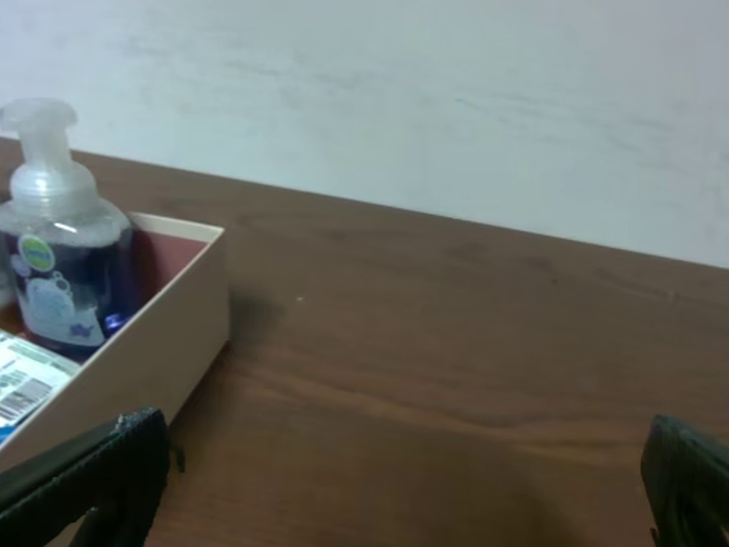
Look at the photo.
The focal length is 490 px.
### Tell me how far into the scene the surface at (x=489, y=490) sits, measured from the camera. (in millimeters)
285 mm.

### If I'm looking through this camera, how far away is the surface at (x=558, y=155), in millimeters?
536 mm.

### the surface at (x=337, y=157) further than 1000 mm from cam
Nope.

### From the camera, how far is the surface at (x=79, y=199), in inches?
11.8 in.

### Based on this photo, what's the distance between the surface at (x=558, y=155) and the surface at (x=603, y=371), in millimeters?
260 mm.

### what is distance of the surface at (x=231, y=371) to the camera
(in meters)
0.353 m.

